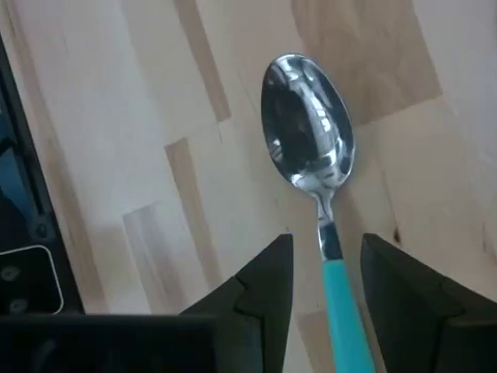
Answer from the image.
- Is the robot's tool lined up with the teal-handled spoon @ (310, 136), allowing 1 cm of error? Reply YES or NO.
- NO
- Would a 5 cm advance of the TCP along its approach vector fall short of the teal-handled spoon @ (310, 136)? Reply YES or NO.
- NO
